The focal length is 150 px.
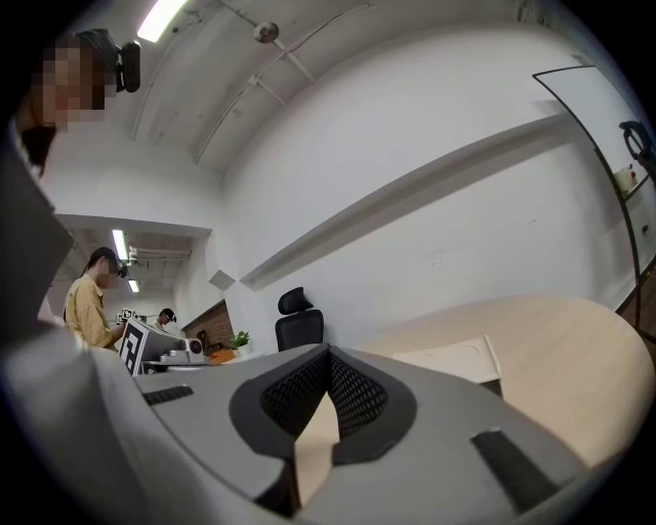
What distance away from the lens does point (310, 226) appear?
38.04 inches

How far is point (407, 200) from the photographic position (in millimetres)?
796

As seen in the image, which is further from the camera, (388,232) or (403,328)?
(388,232)

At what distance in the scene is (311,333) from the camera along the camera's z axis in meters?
0.969

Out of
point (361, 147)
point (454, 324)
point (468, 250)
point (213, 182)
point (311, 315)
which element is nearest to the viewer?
point (454, 324)

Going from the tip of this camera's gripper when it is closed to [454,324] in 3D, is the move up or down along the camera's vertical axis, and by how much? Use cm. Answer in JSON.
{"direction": "down", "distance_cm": 20.2}

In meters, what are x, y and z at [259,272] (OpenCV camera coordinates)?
(-0.664, 0.088, 1.404)

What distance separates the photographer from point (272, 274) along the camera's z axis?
1385mm

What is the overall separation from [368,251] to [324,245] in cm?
32.4

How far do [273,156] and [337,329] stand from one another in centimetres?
155.9

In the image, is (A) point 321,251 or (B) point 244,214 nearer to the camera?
(A) point 321,251

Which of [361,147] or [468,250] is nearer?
[468,250]

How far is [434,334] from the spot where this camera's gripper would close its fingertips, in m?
0.640

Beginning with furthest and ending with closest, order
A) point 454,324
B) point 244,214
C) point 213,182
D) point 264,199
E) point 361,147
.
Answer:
point 213,182
point 244,214
point 264,199
point 361,147
point 454,324

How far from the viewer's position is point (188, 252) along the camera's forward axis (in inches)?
104.90

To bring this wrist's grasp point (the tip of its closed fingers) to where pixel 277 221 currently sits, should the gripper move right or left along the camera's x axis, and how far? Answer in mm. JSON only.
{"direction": "left", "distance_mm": 390}

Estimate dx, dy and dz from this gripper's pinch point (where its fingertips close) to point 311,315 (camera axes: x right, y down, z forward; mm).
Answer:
(-116, 309, 923)

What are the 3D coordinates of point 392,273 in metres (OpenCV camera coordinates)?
(0.367, 0.059, 0.852)

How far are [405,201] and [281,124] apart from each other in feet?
4.572

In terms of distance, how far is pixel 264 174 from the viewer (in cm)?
123.8

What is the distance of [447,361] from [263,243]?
1306 mm

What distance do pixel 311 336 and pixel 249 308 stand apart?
832mm

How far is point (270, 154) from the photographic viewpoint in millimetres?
1215

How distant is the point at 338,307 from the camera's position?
1035 millimetres

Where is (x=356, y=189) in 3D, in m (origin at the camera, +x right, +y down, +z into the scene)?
(0.153, -0.414, 0.803)

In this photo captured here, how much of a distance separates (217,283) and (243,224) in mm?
739

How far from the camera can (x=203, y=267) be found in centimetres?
220.4
